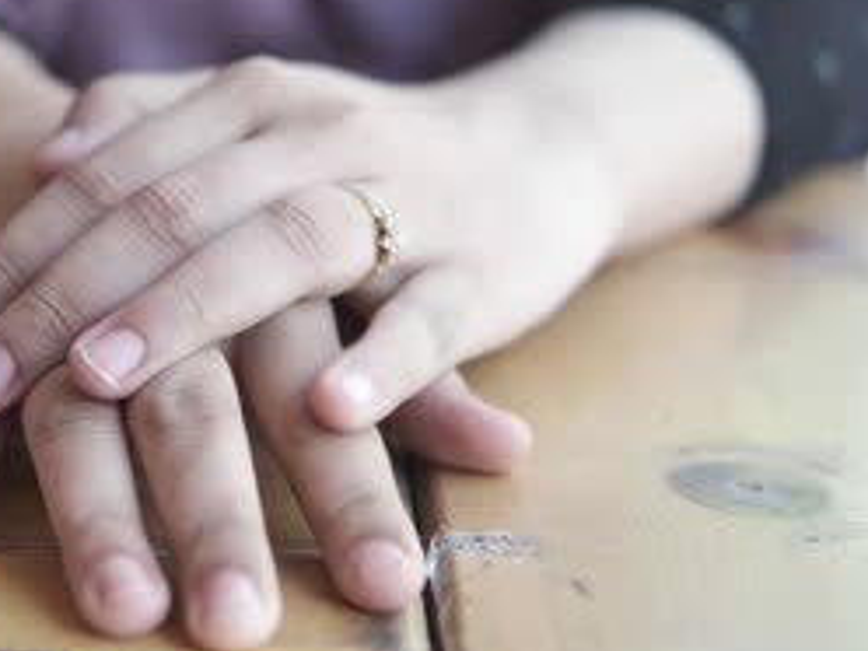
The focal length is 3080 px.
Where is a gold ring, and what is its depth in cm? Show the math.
Location: (379, 232)
Edge pixels: (362, 187), (383, 271)
Span in the image = sqrt((383 - 362)^2 + (271 - 187)^2) = 87 px
Actual span ≈ 1.9 cm
Depth = focal length * actual span / span in the image = 3080 * 1.9 / 87 = 67.3 cm
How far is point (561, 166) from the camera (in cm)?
73.1
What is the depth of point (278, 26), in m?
0.976
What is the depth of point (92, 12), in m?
0.980
